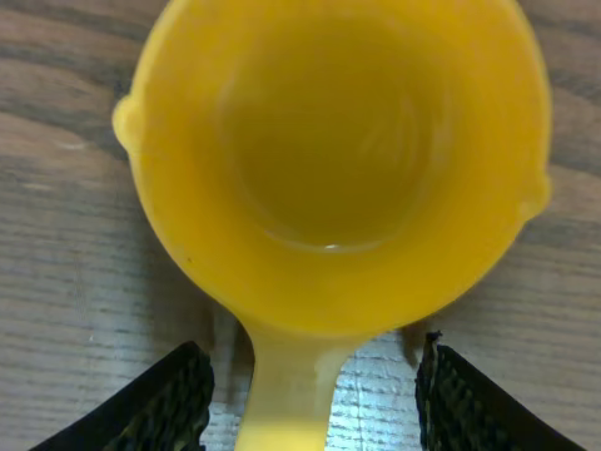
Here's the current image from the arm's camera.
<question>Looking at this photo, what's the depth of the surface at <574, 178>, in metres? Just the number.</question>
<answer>0.097</answer>
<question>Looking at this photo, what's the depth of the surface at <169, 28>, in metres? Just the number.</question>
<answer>0.069</answer>
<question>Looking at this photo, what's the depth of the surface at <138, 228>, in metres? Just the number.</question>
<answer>0.098</answer>
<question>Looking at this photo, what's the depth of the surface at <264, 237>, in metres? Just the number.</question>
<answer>0.092</answer>
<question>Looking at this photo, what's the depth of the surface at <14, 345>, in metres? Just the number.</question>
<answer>0.103</answer>
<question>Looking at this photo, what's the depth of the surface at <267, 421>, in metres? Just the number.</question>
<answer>0.079</answer>
